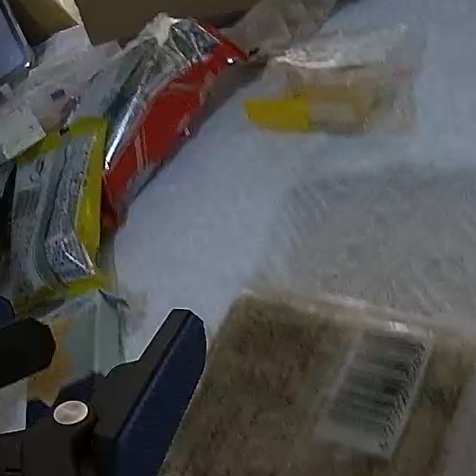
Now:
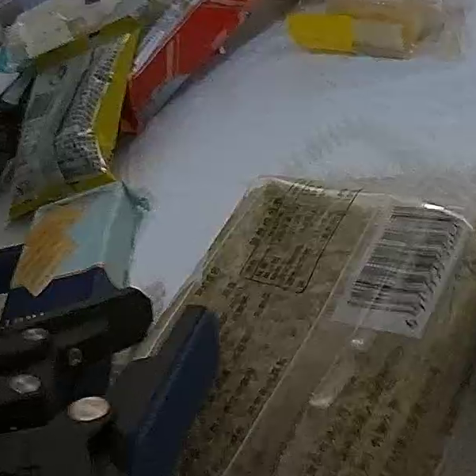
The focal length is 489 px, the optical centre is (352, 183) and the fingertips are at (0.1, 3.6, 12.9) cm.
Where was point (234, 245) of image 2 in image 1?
[224, 355]
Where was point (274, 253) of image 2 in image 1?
[261, 365]
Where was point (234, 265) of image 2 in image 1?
[227, 375]
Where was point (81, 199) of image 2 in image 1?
[73, 306]
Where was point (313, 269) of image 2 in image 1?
[296, 382]
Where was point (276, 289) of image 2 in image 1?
[265, 398]
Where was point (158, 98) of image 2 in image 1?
[132, 187]
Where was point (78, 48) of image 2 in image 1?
[51, 144]
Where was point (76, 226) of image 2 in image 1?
[71, 335]
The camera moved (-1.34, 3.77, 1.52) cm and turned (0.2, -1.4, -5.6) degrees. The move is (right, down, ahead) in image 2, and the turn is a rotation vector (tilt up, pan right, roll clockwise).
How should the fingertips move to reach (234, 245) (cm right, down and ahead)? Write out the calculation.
Same point in image 1: (224, 355)
Lens distortion: too large to triangulate
Depth by eye ~ 14.1 cm
Right of the camera = (x - centre x) * depth / focal length = (234 - 352) * 14.1 / 489 = -3.4 cm
Down from the camera = (y - centre y) * depth / focal length = (245 - 183) * 14.1 / 489 = 1.8 cm
From the fingertips = (right, down, depth) - fingertips = (-3.4, 1.8, 14.1) - (0.1, 3.6, 12.9) = (-3.5, -1.8, 1.2) cm
Between the fingers? no
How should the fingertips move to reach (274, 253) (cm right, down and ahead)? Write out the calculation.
Same point in image 1: (261, 365)
Lens distortion: too large to triangulate
Depth by eye ~ 13.4 cm
Right of the camera = (x - centre x) * depth / focal length = (274 - 352) * 13.4 / 489 = -2.1 cm
Down from the camera = (y - centre y) * depth / focal length = (253 - 183) * 13.4 / 489 = 1.9 cm
From the fingertips = (right, down, depth) - fingertips = (-2.1, 1.9, 13.4) - (0.1, 3.6, 12.9) = (-2.2, -1.7, 0.5) cm
Between the fingers? maybe
